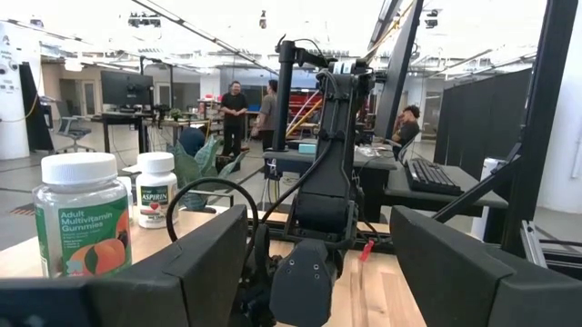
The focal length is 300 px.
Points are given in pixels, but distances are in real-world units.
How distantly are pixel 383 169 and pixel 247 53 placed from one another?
182.71 inches

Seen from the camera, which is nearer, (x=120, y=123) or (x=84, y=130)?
(x=120, y=123)

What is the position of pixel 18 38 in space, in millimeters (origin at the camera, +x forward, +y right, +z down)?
(4399, -4140, -1925)

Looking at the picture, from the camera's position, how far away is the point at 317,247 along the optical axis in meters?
0.28

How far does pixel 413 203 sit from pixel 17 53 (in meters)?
5.97

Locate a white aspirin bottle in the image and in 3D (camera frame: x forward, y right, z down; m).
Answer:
(155, 189), at (0.372, -0.175, 0.029)

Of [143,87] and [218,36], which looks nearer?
[143,87]

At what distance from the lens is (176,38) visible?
16.213 feet

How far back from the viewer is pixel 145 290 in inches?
1.85

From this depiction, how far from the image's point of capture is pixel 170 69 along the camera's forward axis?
4951mm

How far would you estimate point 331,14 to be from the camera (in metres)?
4.45

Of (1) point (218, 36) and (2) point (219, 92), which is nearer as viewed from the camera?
(1) point (218, 36)

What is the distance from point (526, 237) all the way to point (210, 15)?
5.19 m

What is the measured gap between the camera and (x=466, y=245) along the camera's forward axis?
7.3 cm

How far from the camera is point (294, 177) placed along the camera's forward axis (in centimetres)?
109.1

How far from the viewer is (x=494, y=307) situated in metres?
0.06

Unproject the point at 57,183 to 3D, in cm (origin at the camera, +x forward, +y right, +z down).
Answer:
(22.0, -17.8, 1.3)

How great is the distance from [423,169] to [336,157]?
86.7cm
